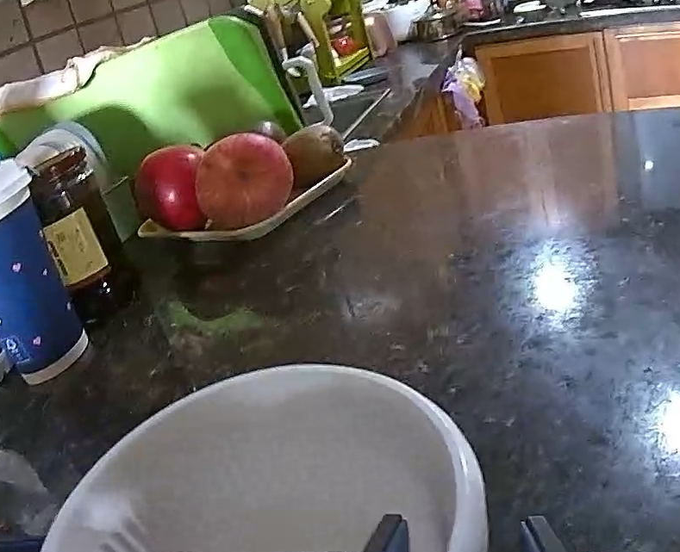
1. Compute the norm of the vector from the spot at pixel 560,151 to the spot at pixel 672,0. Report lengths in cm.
I get 217.8 centimetres.
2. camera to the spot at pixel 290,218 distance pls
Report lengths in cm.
Maybe 53.1 centimetres.
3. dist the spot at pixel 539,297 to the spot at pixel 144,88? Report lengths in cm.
Just about 52.5 centimetres.
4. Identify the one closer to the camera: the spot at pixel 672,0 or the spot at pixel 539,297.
The spot at pixel 539,297 is closer to the camera.
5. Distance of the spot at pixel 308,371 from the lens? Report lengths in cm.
Estimated at 18.0 centimetres.
